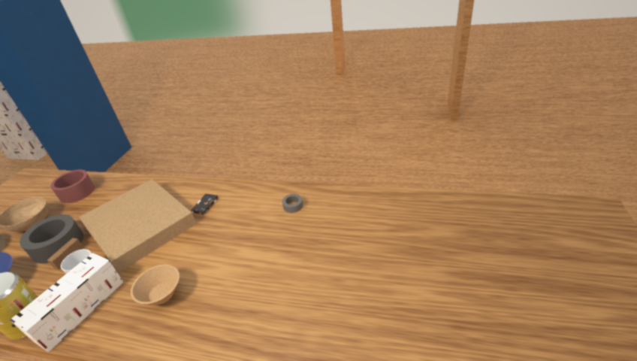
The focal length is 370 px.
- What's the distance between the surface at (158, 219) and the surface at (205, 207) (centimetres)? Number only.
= 11
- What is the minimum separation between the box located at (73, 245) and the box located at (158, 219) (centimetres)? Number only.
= 3
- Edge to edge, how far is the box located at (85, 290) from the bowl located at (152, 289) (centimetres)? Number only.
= 6
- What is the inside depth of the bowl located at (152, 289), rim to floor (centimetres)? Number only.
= 3
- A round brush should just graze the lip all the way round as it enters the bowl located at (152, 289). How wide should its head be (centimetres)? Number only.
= 8
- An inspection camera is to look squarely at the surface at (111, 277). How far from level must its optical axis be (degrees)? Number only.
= 0
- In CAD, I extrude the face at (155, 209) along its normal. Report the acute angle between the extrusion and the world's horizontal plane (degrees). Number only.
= 90
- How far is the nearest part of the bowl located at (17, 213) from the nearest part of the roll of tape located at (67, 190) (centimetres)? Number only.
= 3
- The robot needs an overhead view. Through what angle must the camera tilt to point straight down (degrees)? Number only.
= 53
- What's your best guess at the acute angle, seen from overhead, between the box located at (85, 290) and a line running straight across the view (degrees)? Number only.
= 63
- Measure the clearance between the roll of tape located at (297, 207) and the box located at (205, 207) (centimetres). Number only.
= 18
